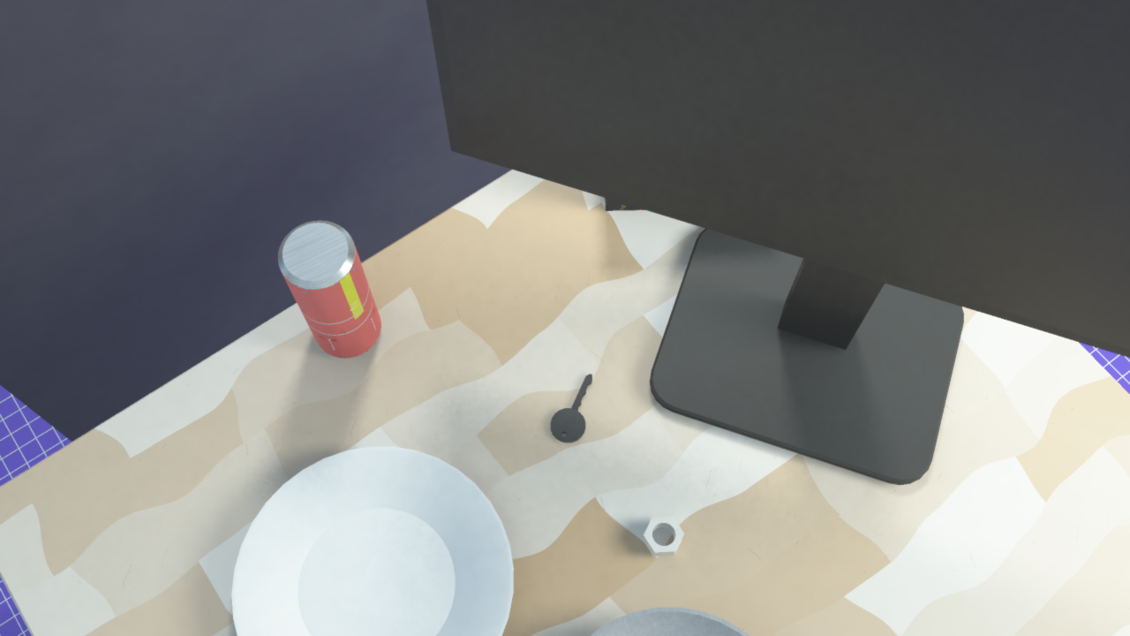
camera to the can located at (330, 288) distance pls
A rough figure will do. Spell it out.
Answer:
Seventy-nine centimetres.
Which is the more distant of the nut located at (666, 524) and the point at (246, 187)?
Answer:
The point at (246, 187).
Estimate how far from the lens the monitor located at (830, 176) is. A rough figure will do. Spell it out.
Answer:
Sixty-eight centimetres.
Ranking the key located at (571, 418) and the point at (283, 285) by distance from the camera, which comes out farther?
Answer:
The point at (283, 285).
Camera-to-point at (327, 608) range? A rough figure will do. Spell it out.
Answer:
Eighty-two centimetres.
